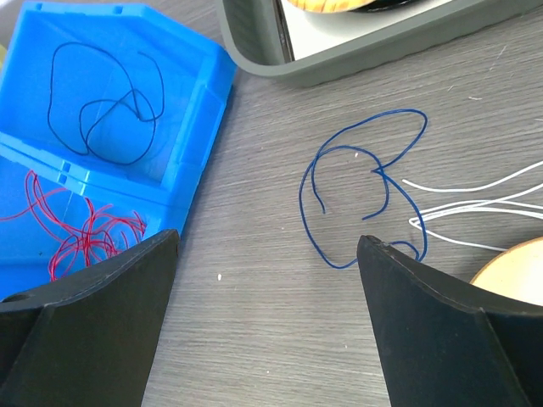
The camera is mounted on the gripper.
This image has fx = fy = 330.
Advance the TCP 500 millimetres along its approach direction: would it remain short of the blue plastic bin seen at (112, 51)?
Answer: No
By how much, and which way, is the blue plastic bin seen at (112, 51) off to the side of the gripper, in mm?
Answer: It comes to 188 millimetres left.
